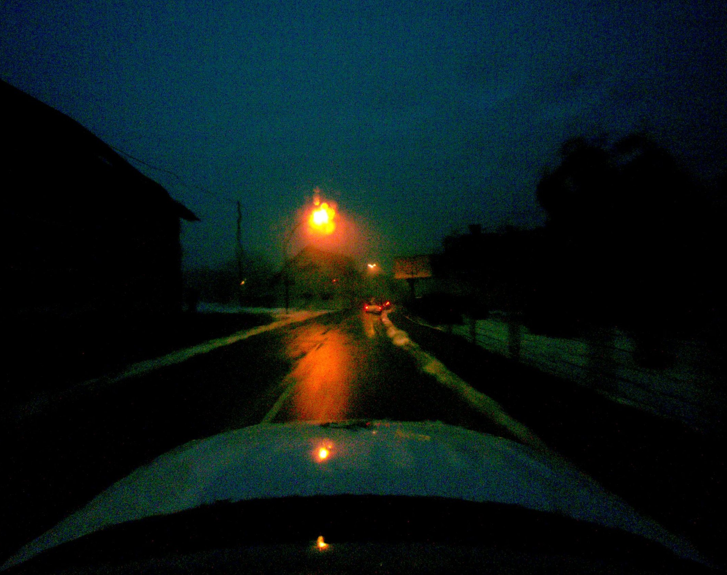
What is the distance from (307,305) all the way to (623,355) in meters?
46.8

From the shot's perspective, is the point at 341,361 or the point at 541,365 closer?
the point at 541,365

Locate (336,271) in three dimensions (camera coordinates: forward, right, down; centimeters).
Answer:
(5096, -415, -240)

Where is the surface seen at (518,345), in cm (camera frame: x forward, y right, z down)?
(733, 334, 125)

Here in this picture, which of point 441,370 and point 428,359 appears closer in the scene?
point 441,370

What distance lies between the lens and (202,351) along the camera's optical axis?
29.5ft

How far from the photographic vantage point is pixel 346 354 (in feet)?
29.1

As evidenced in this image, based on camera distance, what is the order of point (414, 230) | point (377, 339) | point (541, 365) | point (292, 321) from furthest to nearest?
point (414, 230), point (292, 321), point (377, 339), point (541, 365)

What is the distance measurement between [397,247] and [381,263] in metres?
1.73

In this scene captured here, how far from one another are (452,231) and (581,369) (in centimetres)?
1981

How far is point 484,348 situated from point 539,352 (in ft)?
5.80

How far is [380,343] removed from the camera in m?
11.0

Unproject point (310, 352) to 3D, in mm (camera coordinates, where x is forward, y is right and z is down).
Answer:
(8985, -1455, 1775)

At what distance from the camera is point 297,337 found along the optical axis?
12.6 metres

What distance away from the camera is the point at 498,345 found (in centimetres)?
858

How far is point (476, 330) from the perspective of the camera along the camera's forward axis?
972 cm

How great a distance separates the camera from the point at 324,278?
51.3m

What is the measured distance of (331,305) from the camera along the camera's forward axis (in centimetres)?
5091

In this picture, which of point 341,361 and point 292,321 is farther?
point 292,321

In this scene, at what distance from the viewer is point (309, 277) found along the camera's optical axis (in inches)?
2032

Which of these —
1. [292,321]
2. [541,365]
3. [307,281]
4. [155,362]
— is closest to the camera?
[541,365]

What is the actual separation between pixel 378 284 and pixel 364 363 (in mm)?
18299

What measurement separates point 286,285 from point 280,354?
147 ft
